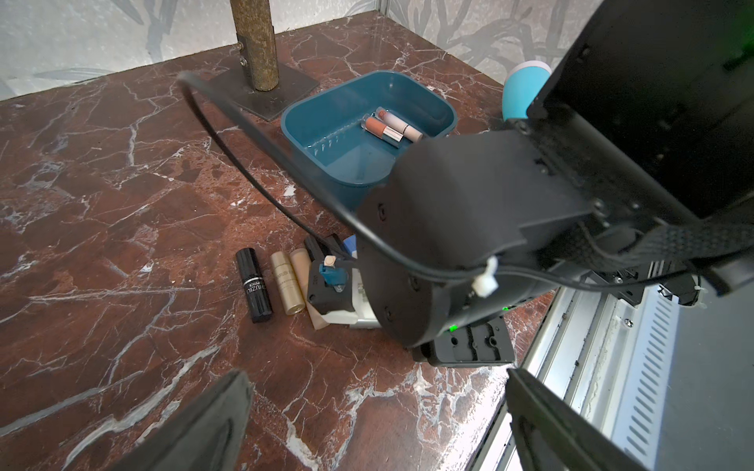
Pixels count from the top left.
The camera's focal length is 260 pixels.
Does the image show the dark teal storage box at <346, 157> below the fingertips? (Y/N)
N.
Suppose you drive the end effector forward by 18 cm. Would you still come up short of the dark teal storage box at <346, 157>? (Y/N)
Y
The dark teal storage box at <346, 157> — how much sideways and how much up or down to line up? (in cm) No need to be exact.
Move 4 cm to the left and 0 cm up to align with the dark teal storage box at <346, 157>.
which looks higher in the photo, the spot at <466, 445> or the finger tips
In the photo, the finger tips appear higher than the spot at <466, 445>.
